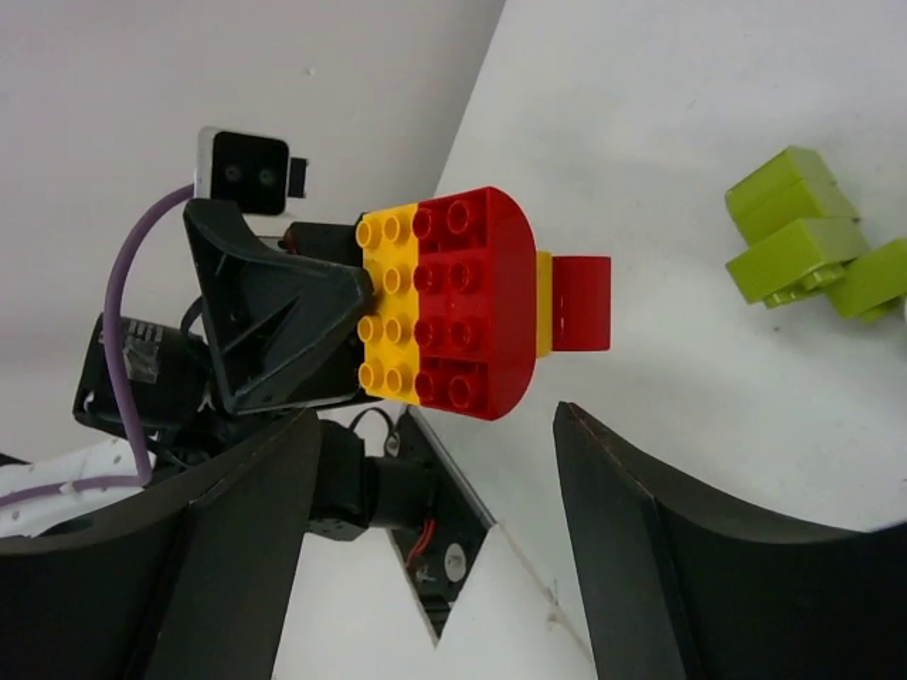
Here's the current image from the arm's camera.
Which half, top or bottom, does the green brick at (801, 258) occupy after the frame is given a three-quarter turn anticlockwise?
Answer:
Bottom.
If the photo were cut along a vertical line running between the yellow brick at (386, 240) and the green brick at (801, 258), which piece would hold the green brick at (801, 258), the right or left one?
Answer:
Right.
